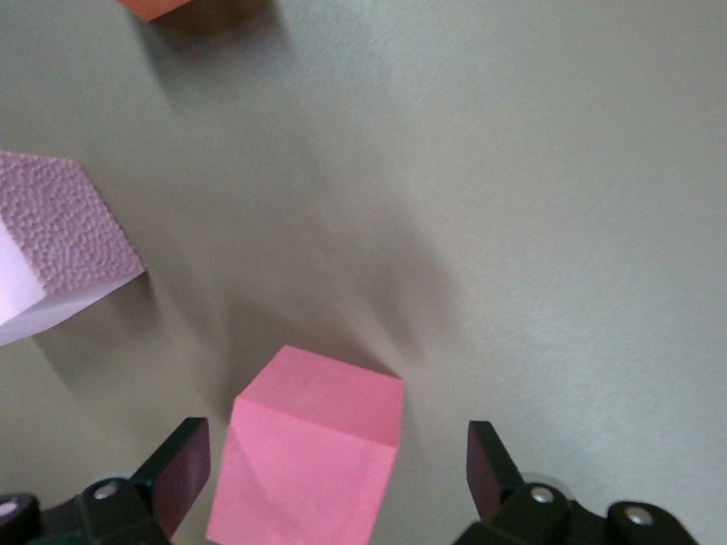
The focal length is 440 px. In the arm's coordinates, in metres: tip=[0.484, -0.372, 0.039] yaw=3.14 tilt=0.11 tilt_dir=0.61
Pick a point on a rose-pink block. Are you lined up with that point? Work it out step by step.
Rose-pink block: at (309, 449)
Spot straight below the gripper: (339, 443)
Gap right in the picture ≈ -0.006 m
Gap up in the picture ≈ 0.009 m
Picture right, in the arm's axes = (cos(yaw), sin(yaw)) = (cos(3.14), sin(3.14)) = (-1.000, 0.002)
Picture up, in the arm's axes = (-sin(yaw), cos(yaw)) = (-0.002, -1.000)
Move = gap right × picture right + gap up × picture up = -0.006 × (-1.000, 0.002) + 0.009 × (-0.002, -1.000) = (0.006, -0.009) m
Goal = tip + move = (0.484, -0.372) + (0.006, -0.009) = (0.490, -0.381) m
Distance to move = √(0.006² + (-0.009)²) = 0.011 m
Lined up (within 0.02 m)? 0.011 < 0.02, so yes
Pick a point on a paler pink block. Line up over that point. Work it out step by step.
Paler pink block: at (51, 244)
Spot straight below the gripper: (339, 443)
Gap right in the picture ≈ -0.105 m
Gap up in the picture ≈ 0.076 m
Picture right, in the arm's axes = (cos(yaw), sin(yaw)) = (cos(3.14), sin(3.14)) = (-1.000, 0.002)
Picture up, in the arm's axes = (-sin(yaw), cos(yaw)) = (-0.002, -1.000)
Move = gap right × picture right + gap up × picture up = -0.105 × (-1.000, 0.002) + 0.076 × (-0.002, -1.000) = (0.105, -0.076) m
Goal = tip + move = (0.484, -0.372) + (0.105, -0.076) = (0.589, -0.448) m
Distance to move = √(0.105² + (-0.076)²) = 0.130 m
Lined up before the move (within 0.02 m)? 0.130 ≥ 0.02, so no
